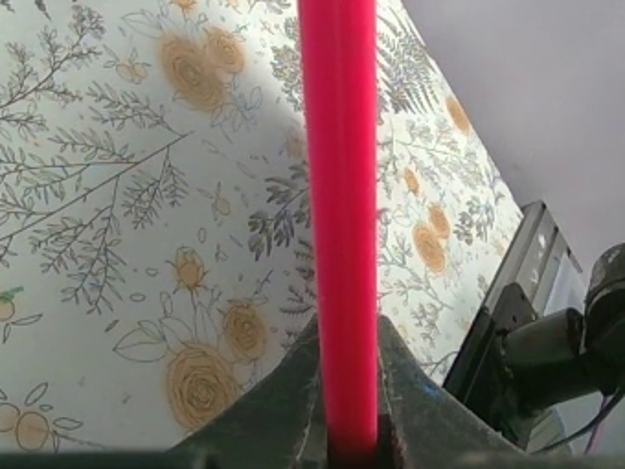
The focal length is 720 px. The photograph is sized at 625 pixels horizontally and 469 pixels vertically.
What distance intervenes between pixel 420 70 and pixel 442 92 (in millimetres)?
37

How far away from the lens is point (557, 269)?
72.0 cm

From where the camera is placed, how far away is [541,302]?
0.646 meters

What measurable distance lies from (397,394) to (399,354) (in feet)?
0.058

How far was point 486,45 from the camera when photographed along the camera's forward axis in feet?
2.386

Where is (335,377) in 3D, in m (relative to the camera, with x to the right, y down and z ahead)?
(0.003, 0.016, 0.080)

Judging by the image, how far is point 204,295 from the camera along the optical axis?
1.061 feet

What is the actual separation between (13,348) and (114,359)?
0.040 meters

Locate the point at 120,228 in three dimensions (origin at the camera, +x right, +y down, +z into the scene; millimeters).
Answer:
(-79, -2, 302)

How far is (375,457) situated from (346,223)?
3.6 cm

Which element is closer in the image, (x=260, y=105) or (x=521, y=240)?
(x=260, y=105)

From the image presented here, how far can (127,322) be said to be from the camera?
0.938ft

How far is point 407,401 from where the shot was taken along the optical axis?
95 mm

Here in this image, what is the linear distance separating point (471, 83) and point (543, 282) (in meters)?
0.224

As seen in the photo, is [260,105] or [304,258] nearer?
[304,258]

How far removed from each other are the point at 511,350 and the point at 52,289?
0.344m

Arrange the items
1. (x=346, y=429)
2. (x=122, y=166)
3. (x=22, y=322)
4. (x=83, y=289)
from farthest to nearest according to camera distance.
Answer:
(x=122, y=166), (x=83, y=289), (x=22, y=322), (x=346, y=429)

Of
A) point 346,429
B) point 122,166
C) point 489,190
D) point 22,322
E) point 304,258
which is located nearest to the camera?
point 346,429

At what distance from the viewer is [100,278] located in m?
0.284

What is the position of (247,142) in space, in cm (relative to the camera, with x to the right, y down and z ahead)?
(-3.5, -5.0, 39.7)

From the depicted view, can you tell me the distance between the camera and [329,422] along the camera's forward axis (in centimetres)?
8.5

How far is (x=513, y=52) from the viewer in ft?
2.363

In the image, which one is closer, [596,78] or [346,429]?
[346,429]
